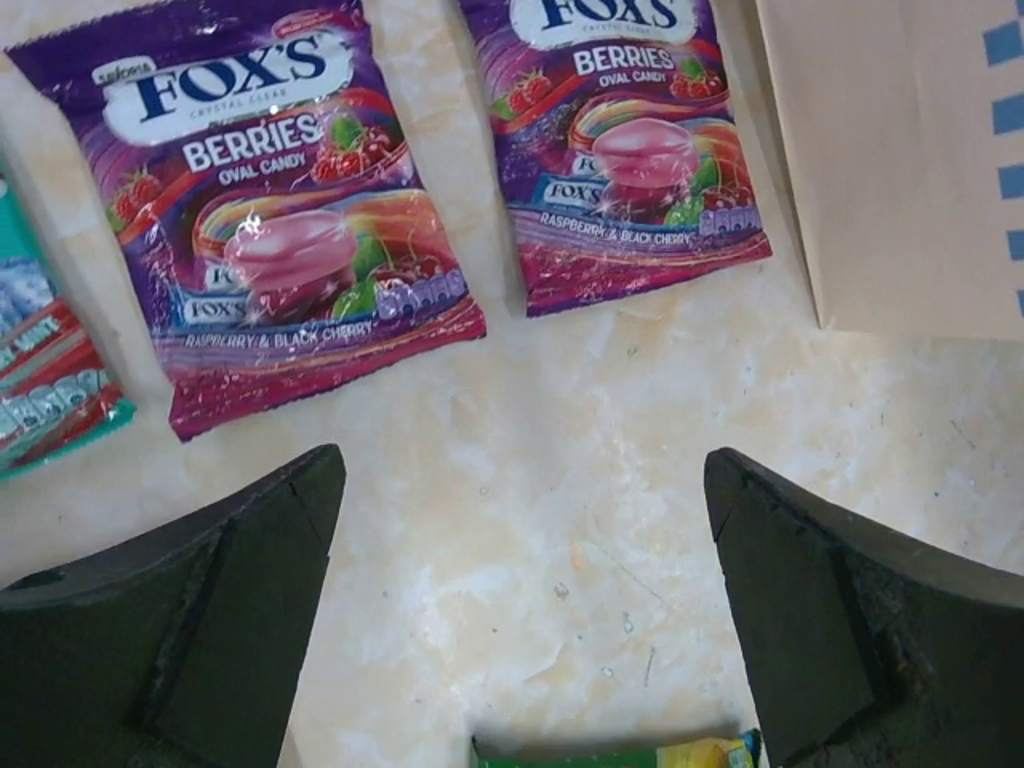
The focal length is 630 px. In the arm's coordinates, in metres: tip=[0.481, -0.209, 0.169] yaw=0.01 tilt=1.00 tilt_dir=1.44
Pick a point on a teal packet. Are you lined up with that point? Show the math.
Teal packet: at (61, 400)
Where the gripper would land, going straight down: (461, 461)
Error right in the picture ≈ -0.157 m
Error up in the picture ≈ 0.024 m
Picture right, in the arm's axes = (cos(yaw), sin(yaw)) = (cos(0.01), sin(0.01)) = (1.000, 0.010)
Picture up, in the arm's axes = (-sin(yaw), cos(yaw)) = (-0.010, 1.000)
Move = error right * picture right + error up * picture up = -0.157 * (1.000, 0.010) + 0.024 * (-0.010, 1.000) = (-0.157, 0.022) m
New position = tip + move = (0.481, -0.209) + (-0.157, 0.022) = (0.324, -0.187) m
Length of the move = sqrt((-0.157)^2 + 0.022^2) = 0.159 m
Lined up (within 0.02 m)? 0.159 >= 0.02, so no
